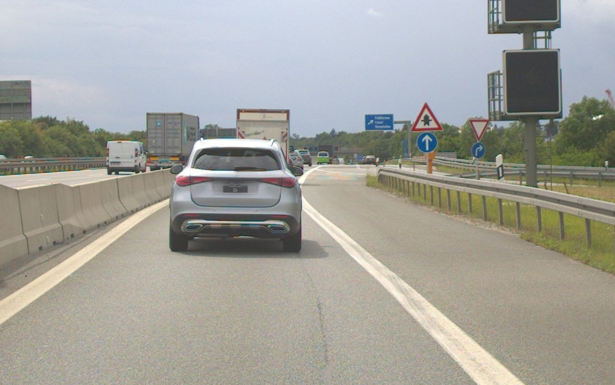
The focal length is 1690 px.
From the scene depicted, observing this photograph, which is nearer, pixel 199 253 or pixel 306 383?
pixel 306 383

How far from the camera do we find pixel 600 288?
1870cm

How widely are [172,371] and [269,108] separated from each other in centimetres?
5819

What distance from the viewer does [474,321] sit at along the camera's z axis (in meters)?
14.8

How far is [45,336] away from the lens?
1331 cm

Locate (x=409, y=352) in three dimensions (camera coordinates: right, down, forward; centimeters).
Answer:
(76, 117, 1250)

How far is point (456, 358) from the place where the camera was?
1218 centimetres

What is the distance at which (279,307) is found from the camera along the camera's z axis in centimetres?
1559

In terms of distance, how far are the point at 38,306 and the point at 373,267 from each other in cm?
630

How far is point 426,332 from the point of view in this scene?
13845 millimetres

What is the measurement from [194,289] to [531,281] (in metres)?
4.18

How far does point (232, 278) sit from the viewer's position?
1903cm

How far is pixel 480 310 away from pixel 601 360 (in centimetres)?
370

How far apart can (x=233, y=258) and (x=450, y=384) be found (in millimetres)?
11427

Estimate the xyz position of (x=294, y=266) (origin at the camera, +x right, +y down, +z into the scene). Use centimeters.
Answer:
(-16, 91, 2073)

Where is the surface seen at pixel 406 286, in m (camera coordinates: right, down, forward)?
(1.07, 1.01, 18.27)

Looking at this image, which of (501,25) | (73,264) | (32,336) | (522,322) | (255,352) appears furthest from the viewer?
(501,25)

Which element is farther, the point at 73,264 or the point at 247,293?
the point at 73,264

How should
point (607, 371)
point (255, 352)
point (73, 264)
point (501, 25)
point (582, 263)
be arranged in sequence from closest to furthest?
point (607, 371)
point (255, 352)
point (73, 264)
point (582, 263)
point (501, 25)

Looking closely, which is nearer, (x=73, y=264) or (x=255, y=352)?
(x=255, y=352)

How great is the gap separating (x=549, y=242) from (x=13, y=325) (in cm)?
1412

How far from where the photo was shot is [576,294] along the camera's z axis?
18045 mm

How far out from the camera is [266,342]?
12954 mm
